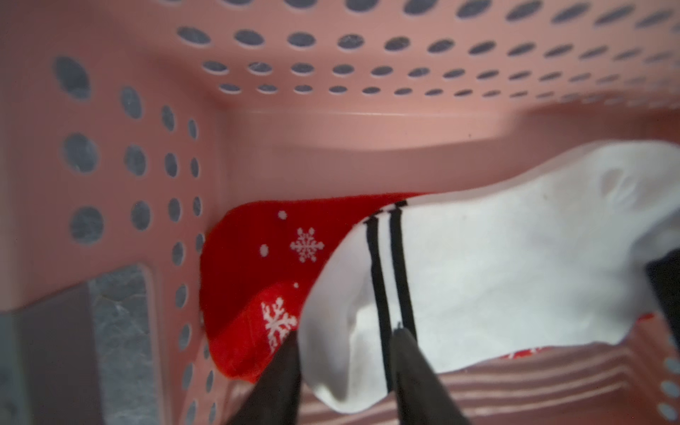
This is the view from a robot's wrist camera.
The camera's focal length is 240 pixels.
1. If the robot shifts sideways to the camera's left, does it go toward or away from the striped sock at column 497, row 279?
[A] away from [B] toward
[A] away from
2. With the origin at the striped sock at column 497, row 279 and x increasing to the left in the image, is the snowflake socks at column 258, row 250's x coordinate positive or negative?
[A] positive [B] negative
[A] positive
